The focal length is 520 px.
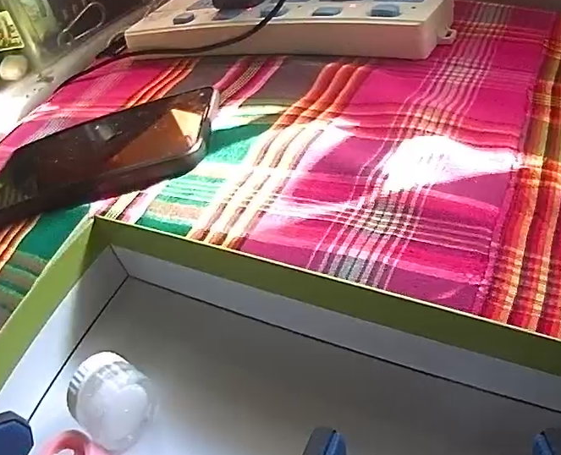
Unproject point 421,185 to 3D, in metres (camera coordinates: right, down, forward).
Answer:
(0.059, -0.018, 0.214)

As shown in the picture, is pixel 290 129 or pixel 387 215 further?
pixel 290 129

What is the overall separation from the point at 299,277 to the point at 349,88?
0.172m

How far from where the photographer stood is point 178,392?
171mm

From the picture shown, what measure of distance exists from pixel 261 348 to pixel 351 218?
0.068 m

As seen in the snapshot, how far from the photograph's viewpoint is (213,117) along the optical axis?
292 mm

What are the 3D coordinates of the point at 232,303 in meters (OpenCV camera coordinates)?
(-0.017, 0.026, 0.184)

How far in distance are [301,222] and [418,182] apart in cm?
5.2

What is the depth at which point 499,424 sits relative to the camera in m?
0.132

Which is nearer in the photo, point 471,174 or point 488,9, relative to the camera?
point 471,174

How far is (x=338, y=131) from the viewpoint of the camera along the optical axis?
25.8cm

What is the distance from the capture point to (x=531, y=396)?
0.426 feet

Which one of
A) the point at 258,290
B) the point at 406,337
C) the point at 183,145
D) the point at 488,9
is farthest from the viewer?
the point at 488,9

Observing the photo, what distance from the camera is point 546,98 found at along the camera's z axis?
0.252 meters

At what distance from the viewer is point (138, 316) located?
20.1cm

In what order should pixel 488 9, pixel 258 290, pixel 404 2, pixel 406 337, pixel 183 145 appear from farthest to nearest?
1. pixel 488 9
2. pixel 404 2
3. pixel 183 145
4. pixel 258 290
5. pixel 406 337

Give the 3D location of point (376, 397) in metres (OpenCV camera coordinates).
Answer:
(0.028, 0.051, 0.150)

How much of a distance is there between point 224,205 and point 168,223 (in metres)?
0.027

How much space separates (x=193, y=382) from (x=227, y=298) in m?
0.031

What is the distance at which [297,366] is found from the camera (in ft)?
0.543

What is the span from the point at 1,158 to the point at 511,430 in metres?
0.385

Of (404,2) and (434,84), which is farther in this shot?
(404,2)

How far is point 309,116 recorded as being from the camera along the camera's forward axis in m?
0.276
